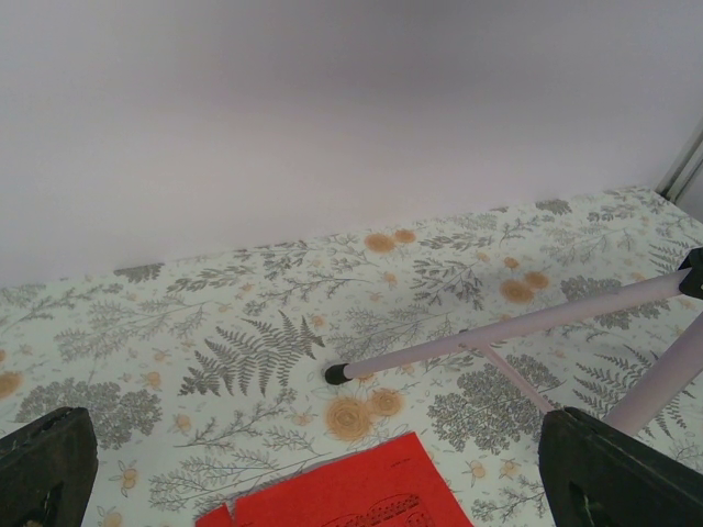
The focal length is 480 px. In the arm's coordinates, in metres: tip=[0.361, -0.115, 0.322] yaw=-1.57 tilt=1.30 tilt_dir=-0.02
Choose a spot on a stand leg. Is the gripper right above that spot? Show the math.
Stand leg: pixel (501, 331)
Going straight down, the gripper lands: below the image
Gap right in the image ≈ 0.145 m
Gap up in the image ≈ 0.181 m
Image right, in the arm's axes = (cos(yaw), sin(yaw)) = (cos(-1.57), sin(-1.57)) = (0.001, -1.000)
Image up, in the arm's axes = (-sin(yaw), cos(yaw)) = (1.000, 0.001)
Move = gap right × image right + gap up × image up = 0.145 × (0.001, -1.000) + 0.181 × (1.000, 0.001) = (0.181, -0.145) m
Target = tip + move = (0.361, -0.115) + (0.181, -0.145) = (0.542, -0.260) m
Length of the move = √(0.181² + (-0.145)²) = 0.232 m
Lined up (within 0.02 m)? 0.232 ≥ 0.02, so no
